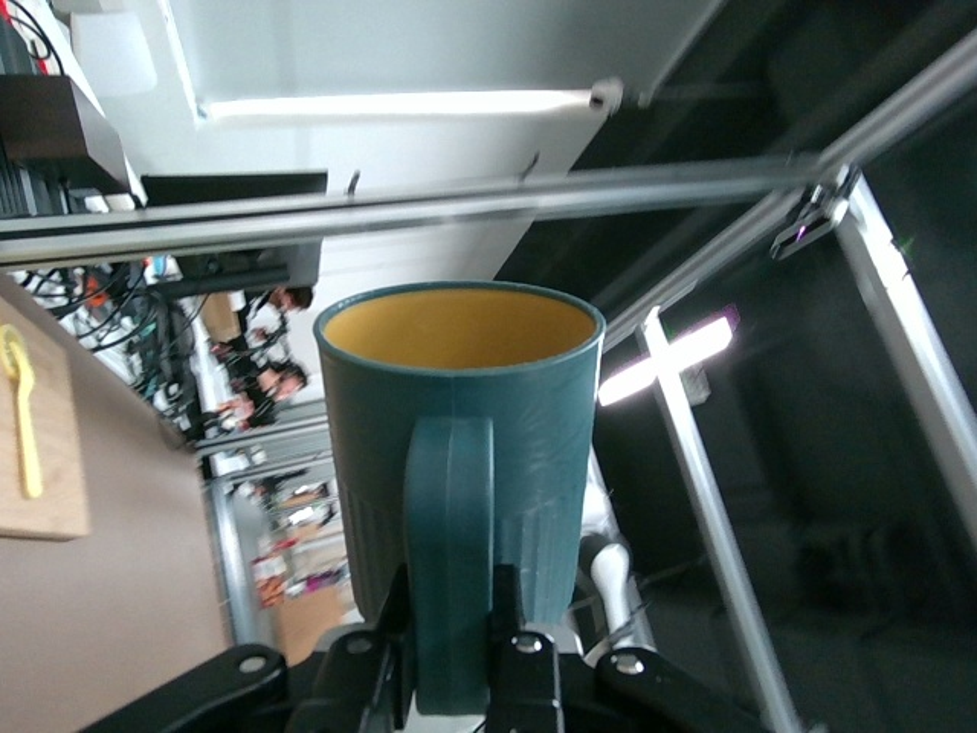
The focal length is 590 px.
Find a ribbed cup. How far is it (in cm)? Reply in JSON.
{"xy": [504, 443], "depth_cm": 13.1}
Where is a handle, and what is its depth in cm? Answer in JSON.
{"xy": [451, 521], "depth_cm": 11.5}
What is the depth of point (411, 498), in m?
0.116
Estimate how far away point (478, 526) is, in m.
0.116
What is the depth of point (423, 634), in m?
0.126
